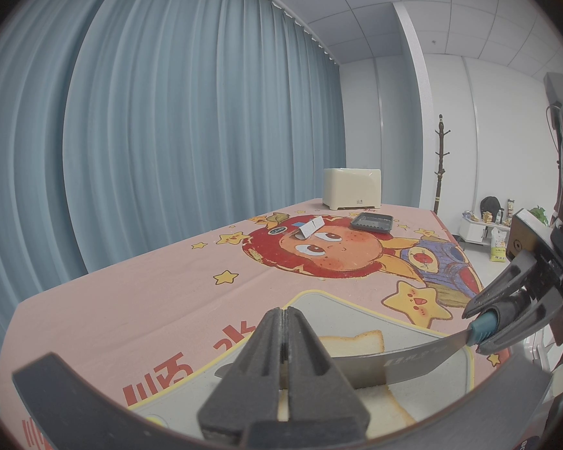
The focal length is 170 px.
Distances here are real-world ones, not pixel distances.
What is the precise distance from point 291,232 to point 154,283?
308mm

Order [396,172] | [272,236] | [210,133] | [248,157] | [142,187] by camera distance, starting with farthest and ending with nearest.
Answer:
[396,172], [248,157], [210,133], [142,187], [272,236]

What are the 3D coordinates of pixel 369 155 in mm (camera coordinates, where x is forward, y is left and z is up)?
(2421, -1434, 1135)

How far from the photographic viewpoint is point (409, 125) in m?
1.900

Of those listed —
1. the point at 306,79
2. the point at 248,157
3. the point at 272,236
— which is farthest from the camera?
the point at 306,79

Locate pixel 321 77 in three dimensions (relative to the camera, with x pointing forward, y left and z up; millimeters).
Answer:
(1756, -533, 1956)

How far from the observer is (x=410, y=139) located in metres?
1.958

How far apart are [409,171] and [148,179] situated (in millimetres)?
2998

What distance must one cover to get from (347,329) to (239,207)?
1114mm

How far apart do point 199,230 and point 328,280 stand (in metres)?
0.891

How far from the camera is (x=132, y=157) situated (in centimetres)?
60.4

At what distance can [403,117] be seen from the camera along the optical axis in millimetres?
1910

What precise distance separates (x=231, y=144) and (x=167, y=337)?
1131 millimetres

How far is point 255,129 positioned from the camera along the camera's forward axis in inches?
45.31

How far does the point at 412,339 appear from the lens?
11.3 cm

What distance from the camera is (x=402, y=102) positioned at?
1851 mm

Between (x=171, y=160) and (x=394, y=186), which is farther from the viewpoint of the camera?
(x=394, y=186)

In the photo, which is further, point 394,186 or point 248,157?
point 394,186

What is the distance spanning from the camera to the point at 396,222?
0.453 meters

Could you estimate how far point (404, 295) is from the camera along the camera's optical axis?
17.5 cm

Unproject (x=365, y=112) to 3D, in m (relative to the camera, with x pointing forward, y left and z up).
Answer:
(2.251, -1.368, 1.820)

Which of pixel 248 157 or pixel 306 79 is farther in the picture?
pixel 306 79

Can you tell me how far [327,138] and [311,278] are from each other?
228.5 centimetres
